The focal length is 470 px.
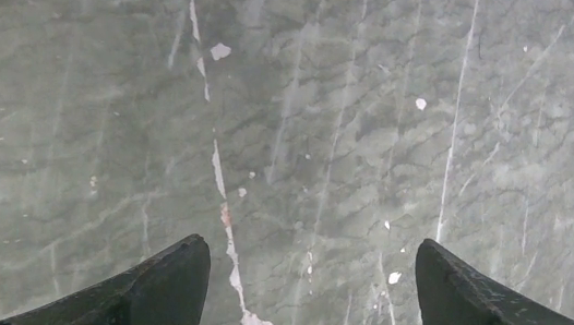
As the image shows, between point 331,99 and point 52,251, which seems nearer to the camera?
point 52,251

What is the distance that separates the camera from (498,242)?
0.280 m

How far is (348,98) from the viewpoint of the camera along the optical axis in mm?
233

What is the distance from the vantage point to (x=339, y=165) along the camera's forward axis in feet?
0.755

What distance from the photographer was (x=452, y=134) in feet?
0.864

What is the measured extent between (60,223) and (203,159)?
5.8 cm

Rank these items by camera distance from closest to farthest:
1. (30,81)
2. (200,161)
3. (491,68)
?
(30,81) → (200,161) → (491,68)

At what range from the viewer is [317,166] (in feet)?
0.736

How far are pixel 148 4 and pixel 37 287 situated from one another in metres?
0.114

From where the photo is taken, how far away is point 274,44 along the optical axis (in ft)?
0.710

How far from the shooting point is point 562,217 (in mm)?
309

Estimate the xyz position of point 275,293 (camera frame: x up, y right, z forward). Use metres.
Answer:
(-0.060, -0.005, 0.213)

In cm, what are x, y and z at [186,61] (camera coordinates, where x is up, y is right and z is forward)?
(4.1, -4.1, 19.9)

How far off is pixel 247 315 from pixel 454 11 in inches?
7.88

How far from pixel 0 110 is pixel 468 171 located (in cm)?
22.8

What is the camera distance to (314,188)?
0.224m

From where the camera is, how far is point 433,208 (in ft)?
0.841

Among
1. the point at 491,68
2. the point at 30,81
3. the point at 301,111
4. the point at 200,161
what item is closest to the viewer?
the point at 30,81

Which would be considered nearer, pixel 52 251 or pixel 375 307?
pixel 52 251

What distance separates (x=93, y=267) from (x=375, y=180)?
5.32 inches

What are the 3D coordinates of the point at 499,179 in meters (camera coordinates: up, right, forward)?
(-0.010, 0.131, 0.280)

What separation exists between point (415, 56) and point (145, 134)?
146mm

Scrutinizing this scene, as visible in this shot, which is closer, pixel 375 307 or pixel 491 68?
pixel 375 307
